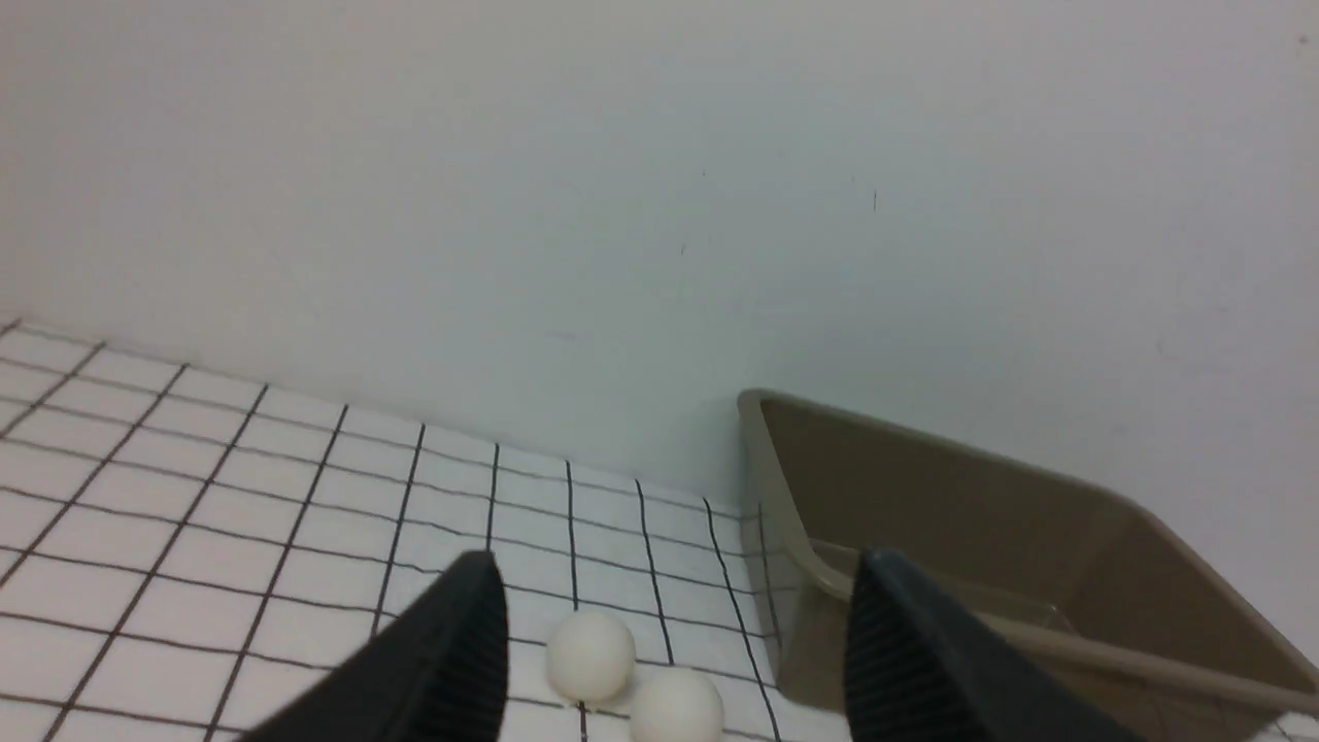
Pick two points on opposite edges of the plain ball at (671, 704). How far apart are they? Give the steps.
Real size ≈ 3.9 cm
Endpoints: (632, 704), (722, 704)
Size in pixels = 722 - 632 = 90 px
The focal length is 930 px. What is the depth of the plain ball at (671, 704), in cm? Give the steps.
Distance = focal length × real size / size in pixels = 930 × 3.9 / 90 = 40.3 cm
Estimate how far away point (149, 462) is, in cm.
47.3
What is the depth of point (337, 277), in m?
0.56
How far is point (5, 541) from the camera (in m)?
0.39
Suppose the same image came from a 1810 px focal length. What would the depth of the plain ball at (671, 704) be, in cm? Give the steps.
Distance = focal length × real size / size in pixels = 1810 × 3.9 / 90 = 78.4 cm
